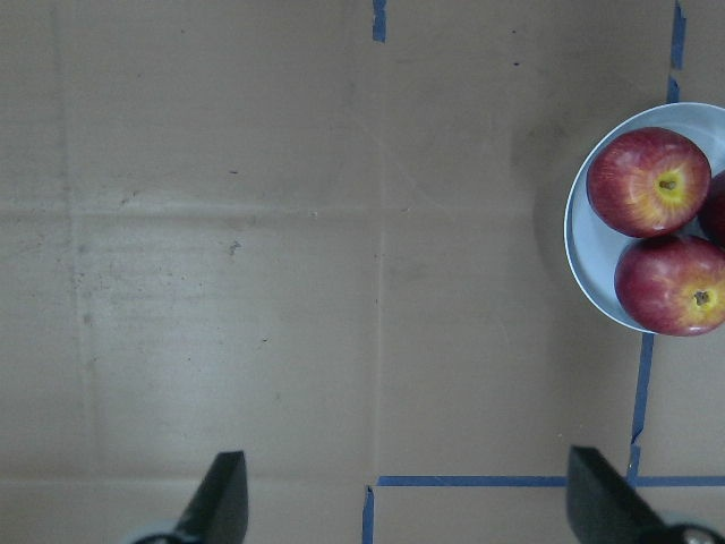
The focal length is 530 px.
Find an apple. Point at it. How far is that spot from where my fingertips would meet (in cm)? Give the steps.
Where the fingertips would meet: at (403, 463), depth ≈ 16.0 cm
Apple: at (648, 180), depth ≈ 35.8 cm
Forward = object depth - fingertip depth = 35.8 - 16.0 = 19.8 cm
Right of the fingertips ≈ 18.2 cm
Down from the fingertips ≈ -12.1 cm
Total distance = sqrt(forward^2 + right^2 + down^2) = sqrt(19.8^2 + 18.2^2 + (-12.1)^2) = 29.5 cm
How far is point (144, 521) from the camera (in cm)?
47.1
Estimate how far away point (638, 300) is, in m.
0.394
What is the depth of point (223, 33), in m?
0.401
